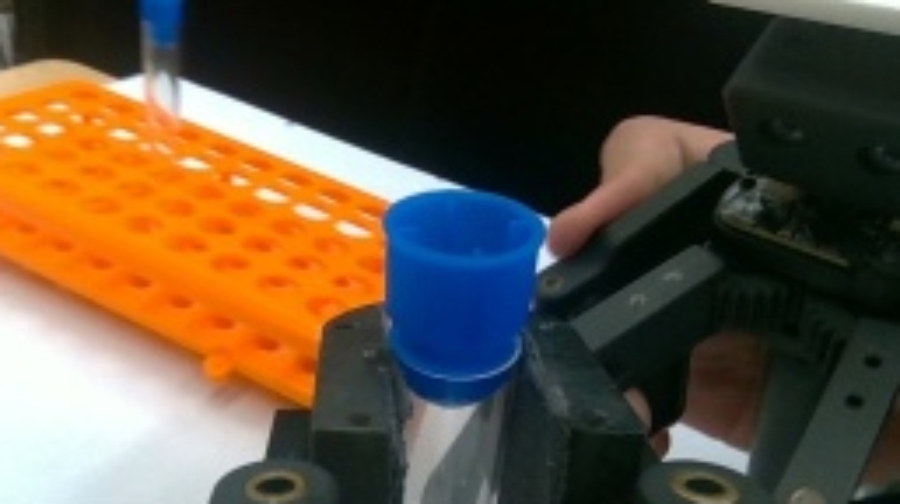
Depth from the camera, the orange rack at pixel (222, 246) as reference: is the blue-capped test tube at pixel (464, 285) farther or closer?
closer

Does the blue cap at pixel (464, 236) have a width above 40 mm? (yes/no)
no

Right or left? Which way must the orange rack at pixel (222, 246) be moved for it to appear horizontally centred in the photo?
right

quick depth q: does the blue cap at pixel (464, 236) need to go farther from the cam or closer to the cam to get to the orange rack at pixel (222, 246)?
farther

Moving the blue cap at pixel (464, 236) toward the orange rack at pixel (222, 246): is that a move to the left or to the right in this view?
left

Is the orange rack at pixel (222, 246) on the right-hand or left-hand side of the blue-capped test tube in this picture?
left

